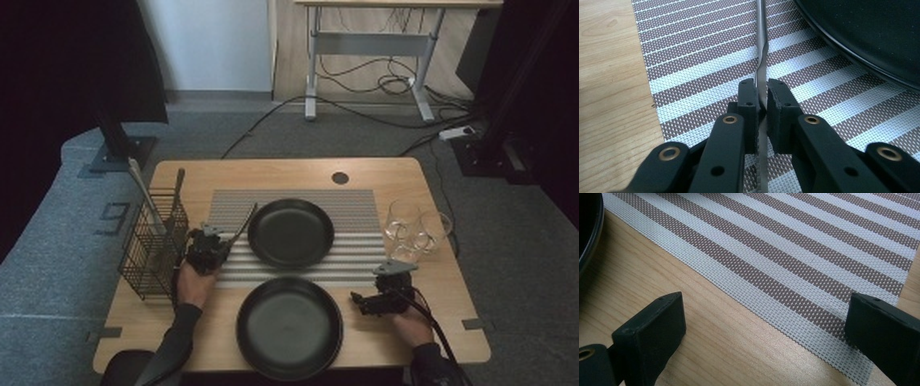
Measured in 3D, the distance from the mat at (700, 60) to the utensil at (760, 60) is 4.5 cm.
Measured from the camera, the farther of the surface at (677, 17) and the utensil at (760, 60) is the surface at (677, 17).
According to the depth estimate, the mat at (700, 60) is 13.0 cm from the camera.
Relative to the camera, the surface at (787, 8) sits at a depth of 15.7 cm.
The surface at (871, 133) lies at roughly 10.9 cm from the camera.
